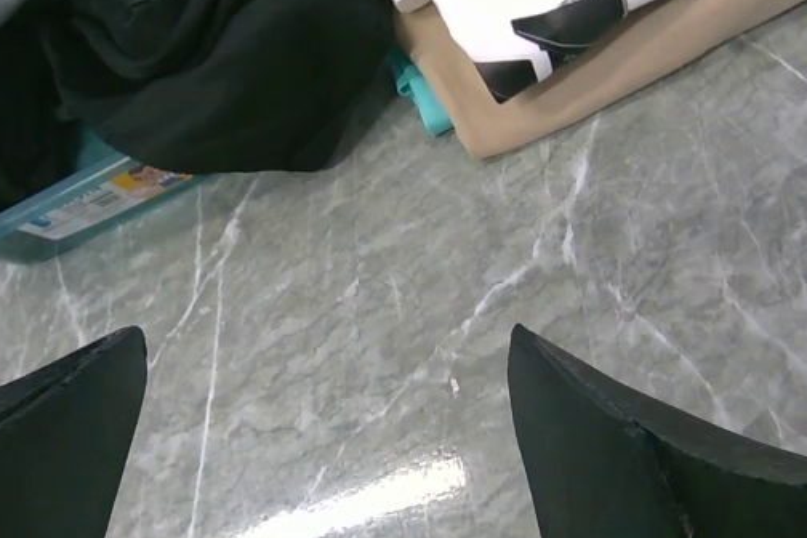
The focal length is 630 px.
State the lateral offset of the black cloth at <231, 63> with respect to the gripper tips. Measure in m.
0.057m to the left

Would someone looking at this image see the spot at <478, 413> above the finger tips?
no

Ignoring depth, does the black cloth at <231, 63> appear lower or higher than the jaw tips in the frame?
higher

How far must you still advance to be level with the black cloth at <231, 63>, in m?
0.212m

